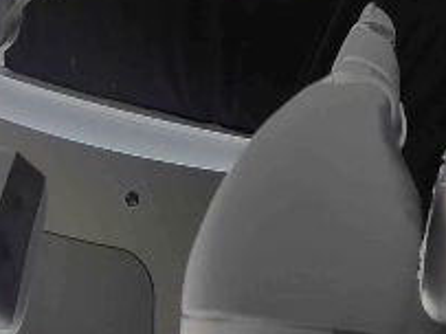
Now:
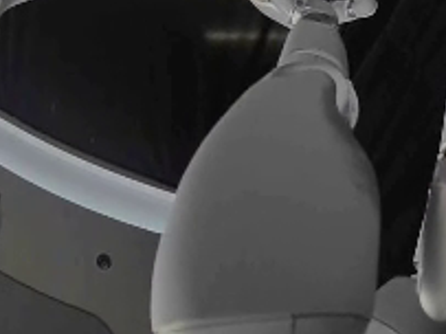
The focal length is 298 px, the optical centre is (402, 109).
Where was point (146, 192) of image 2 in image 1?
[168, 128]
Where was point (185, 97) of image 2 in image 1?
[201, 34]
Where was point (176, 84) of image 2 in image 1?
[192, 23]
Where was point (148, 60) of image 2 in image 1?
[162, 3]
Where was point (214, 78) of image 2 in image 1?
[228, 13]
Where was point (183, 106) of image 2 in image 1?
[199, 43]
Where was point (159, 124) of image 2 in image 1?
[176, 62]
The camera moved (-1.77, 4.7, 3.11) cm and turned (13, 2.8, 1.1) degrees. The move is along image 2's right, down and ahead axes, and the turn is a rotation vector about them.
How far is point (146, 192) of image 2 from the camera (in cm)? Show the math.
Same point in image 1: (168, 128)
Lens distortion: too large to triangulate
Estimated depth ≈ 115.5 cm
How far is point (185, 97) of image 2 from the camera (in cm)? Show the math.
Same point in image 1: (201, 34)
Lens distortion: too large to triangulate
Estimated depth ≈ 105.9 cm
